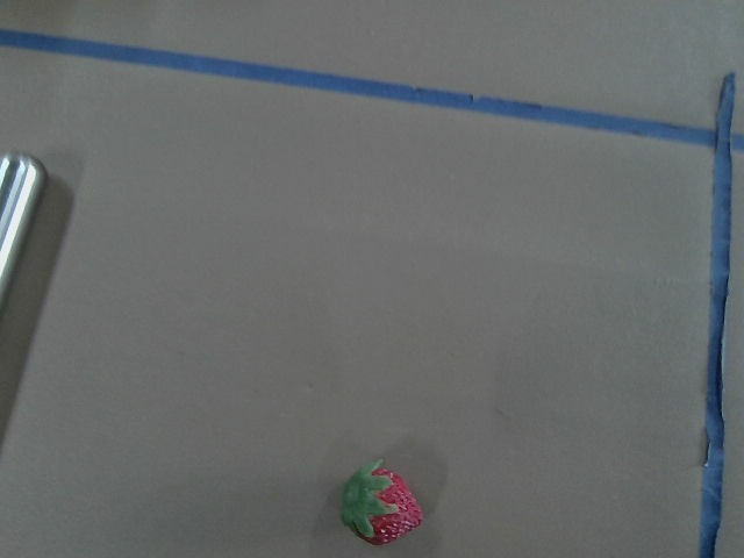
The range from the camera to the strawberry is 221 mm.
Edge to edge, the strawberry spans 30 mm.
